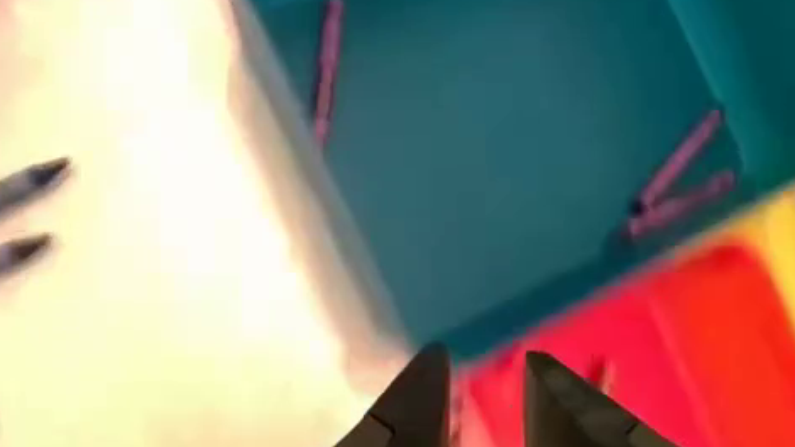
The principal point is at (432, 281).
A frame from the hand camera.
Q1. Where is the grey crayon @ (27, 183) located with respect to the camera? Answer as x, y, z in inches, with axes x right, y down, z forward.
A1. (-6.0, -1.4, 8.0)

